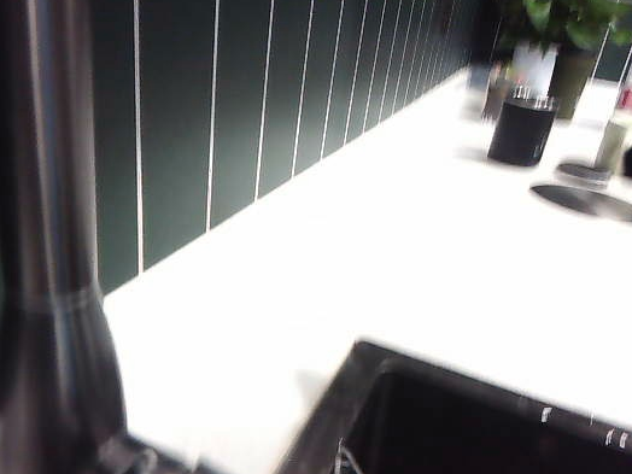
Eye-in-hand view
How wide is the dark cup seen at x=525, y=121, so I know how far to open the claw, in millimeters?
Approx. 81 mm.

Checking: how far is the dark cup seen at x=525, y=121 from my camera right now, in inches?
Approx. 33.0 in.

